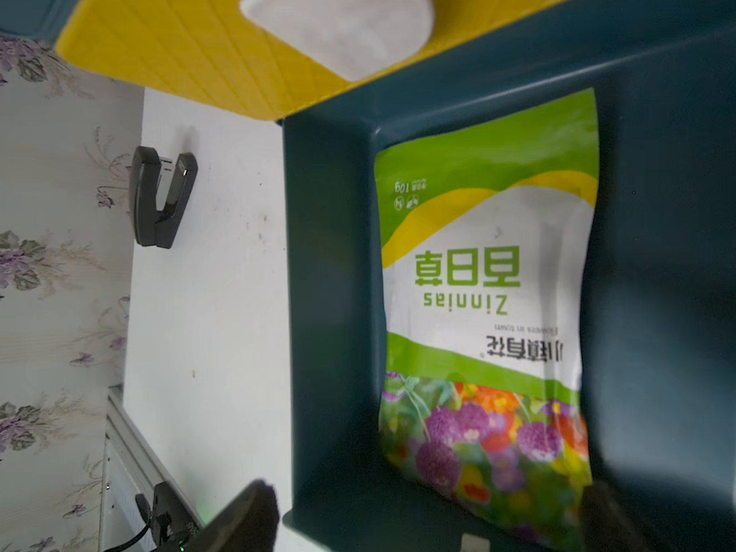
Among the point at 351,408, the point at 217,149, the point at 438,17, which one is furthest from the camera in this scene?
the point at 217,149

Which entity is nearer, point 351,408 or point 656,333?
point 656,333

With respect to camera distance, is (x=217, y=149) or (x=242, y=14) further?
(x=217, y=149)

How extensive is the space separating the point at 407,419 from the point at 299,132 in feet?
0.475

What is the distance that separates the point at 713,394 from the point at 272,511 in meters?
0.151

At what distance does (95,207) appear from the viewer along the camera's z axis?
1.794 ft

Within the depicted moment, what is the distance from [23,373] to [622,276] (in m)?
0.686

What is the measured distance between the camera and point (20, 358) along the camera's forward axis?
1.746 ft

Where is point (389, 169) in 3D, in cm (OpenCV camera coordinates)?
(1.3, -5.3, 20.1)

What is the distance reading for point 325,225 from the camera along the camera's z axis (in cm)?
19.4

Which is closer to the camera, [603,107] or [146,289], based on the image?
[603,107]

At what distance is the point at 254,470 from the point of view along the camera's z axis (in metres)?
0.328

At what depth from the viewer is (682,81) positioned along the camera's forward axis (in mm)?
119

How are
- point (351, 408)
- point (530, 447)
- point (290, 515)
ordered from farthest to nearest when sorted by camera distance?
point (351, 408)
point (290, 515)
point (530, 447)

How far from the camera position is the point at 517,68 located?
0.148 m

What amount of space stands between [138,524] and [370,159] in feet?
1.801

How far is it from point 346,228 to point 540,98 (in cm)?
11.0

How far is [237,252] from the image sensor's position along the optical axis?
0.346 metres

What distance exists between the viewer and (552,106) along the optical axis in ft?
0.467

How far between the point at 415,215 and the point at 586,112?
3.36 inches

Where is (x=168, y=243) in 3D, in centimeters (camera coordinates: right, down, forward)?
(-21.5, -3.2, 43.9)

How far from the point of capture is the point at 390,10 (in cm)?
8.5

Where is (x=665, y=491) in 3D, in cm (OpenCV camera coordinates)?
(11.5, 7.7, 12.4)
